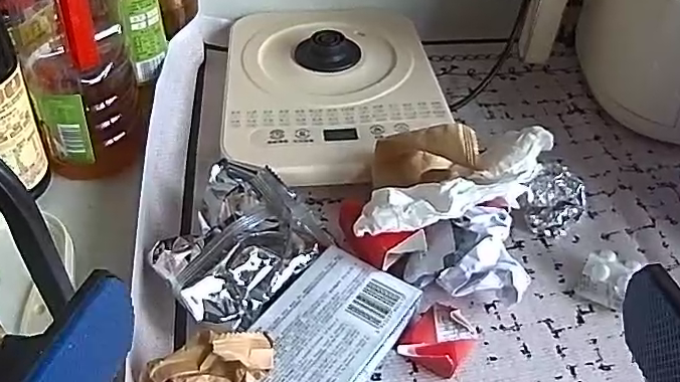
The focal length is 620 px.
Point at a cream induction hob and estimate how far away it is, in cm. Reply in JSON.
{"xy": [321, 91], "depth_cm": 48.2}
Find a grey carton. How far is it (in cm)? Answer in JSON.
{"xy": [336, 338], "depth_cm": 30.7}
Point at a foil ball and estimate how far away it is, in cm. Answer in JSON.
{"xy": [557, 197], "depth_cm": 39.6}
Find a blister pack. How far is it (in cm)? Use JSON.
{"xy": [608, 277], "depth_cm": 35.4}
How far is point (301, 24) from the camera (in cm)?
56.6
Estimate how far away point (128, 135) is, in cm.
42.7
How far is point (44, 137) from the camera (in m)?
0.403
